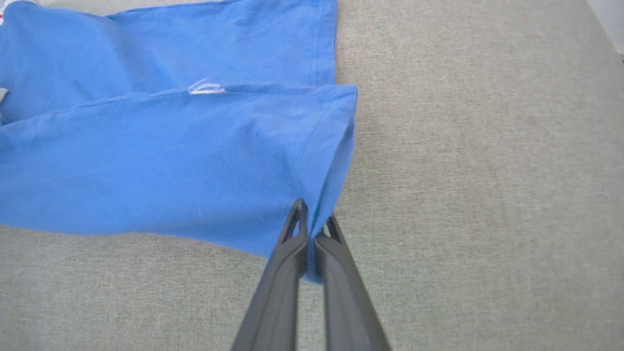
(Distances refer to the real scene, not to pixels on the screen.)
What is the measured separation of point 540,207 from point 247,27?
10.23 inches

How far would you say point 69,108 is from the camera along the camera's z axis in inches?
6.95

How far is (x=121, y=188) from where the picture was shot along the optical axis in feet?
0.524

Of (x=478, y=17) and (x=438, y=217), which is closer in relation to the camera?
(x=438, y=217)

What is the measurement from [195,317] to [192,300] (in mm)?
11

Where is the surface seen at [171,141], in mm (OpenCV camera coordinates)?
(-93, -22, 160)

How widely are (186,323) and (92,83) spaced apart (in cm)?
19.8

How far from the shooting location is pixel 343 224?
0.160 metres

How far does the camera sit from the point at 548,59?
0.633ft

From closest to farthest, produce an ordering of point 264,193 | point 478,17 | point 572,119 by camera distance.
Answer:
point 264,193 < point 572,119 < point 478,17

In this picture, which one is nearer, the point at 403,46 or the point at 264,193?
the point at 264,193

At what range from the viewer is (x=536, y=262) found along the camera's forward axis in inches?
5.82

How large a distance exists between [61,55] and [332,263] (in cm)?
28.6

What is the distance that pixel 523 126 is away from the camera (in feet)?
0.568

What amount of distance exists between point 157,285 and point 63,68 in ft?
0.655

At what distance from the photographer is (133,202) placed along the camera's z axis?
0.157 metres

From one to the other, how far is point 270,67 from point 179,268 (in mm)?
161

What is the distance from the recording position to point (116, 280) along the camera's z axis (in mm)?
163

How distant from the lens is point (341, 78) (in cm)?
19.2

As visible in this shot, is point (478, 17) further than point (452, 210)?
Yes

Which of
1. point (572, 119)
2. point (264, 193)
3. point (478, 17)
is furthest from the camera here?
point (478, 17)

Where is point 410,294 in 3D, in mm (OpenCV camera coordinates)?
(62, 75, 148)

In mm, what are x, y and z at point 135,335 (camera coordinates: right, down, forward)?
(-116, 107, 155)
